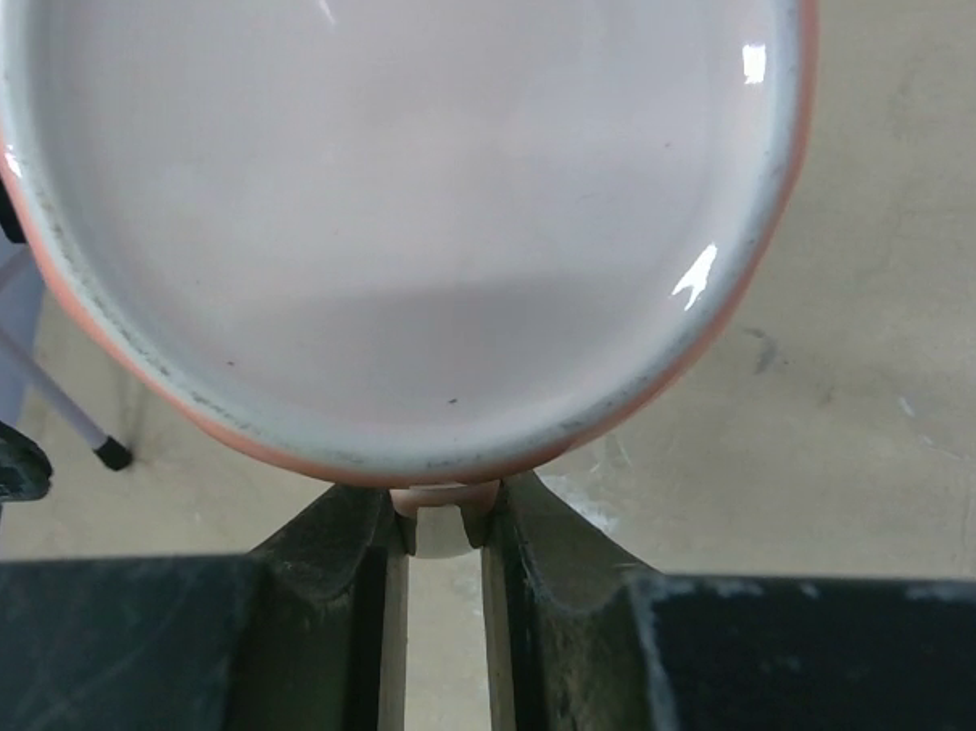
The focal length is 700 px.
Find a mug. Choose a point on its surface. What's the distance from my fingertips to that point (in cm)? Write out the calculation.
Where the fingertips would meet: at (445, 478), depth ~ 14.8 cm
Mug: at (400, 182), depth ~ 8.5 cm
Ahead = object depth - fingertip depth = 8.5 - 14.8 = -6.3 cm
Right of the fingertips ~ -0.5 cm
Down from the fingertips ~ -4.7 cm
Total distance = sqrt(ahead**2 + right**2 + down**2) = sqrt((-6.3)**2 + (-0.5)**2 + (-4.7)**2) = 7.9 cm
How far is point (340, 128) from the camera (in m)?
0.084
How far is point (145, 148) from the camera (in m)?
0.079
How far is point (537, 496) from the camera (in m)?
0.101
